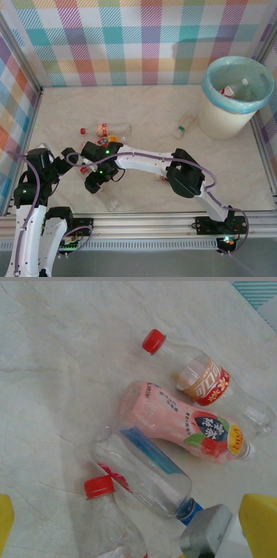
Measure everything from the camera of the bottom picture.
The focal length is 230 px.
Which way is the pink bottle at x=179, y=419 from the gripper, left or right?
right
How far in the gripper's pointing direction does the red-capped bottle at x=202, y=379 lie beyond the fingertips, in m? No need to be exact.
0.23 m
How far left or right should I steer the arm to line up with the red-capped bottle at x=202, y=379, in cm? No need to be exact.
right: 11 cm
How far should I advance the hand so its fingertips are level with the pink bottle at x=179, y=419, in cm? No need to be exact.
17 cm
